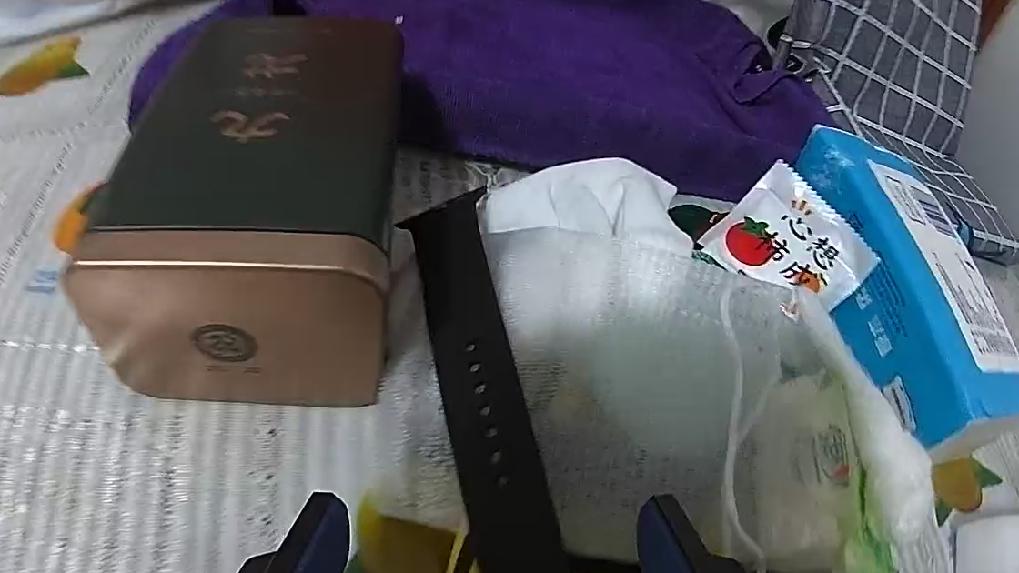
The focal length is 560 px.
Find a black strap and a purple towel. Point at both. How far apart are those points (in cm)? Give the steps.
Black strap: pixel (514, 531), depth ≈ 12.3 cm
Purple towel: pixel (535, 59), depth ≈ 28.5 cm
Difference in the image plane ≈ 21.1 cm
Depth difference = 28.5 − 12.3 = 16.2 cm
Distance = √(difference in the image plane² + depth difference²) = √(21.1² + 16.2²) = 26.6 cm
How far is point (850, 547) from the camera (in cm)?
12.4
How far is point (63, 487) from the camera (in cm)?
12.6
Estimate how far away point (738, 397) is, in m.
0.131
